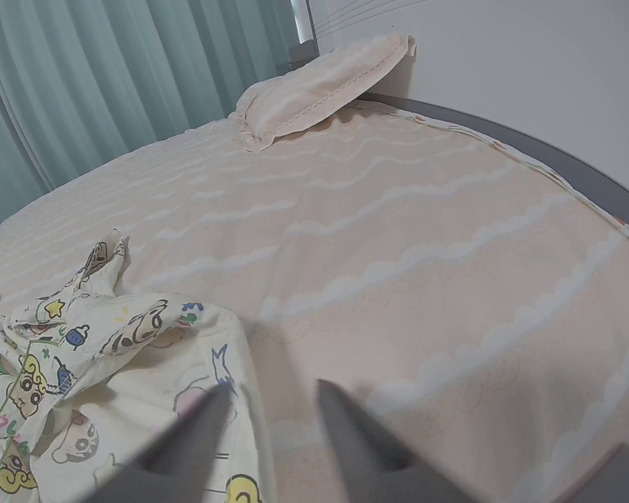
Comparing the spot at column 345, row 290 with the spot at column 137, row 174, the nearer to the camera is the spot at column 345, row 290.
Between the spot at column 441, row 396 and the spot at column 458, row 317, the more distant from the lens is the spot at column 458, row 317.
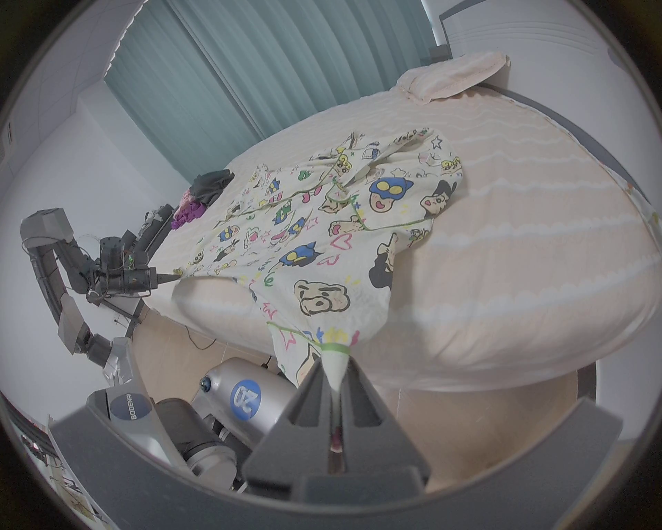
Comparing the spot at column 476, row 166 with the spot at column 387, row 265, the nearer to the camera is the spot at column 387, row 265.
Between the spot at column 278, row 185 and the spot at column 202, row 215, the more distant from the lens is the spot at column 202, row 215.
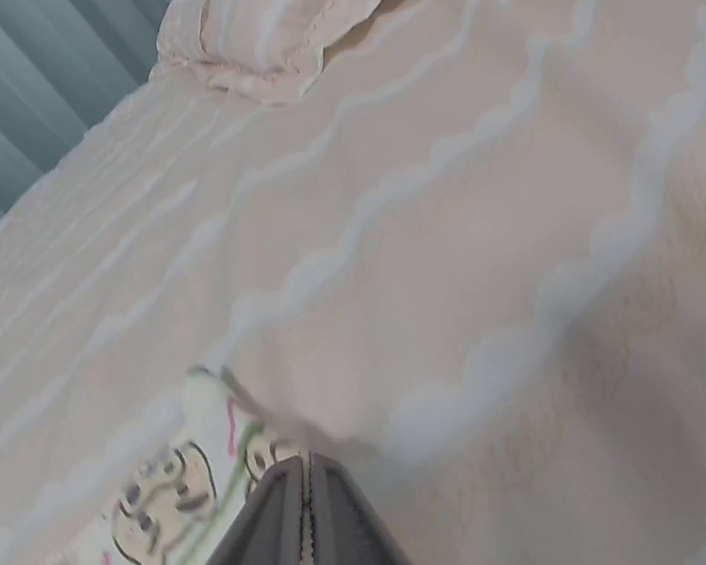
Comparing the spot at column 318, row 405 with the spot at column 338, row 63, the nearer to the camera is the spot at column 318, row 405.
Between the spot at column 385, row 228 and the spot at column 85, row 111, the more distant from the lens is the spot at column 85, row 111.
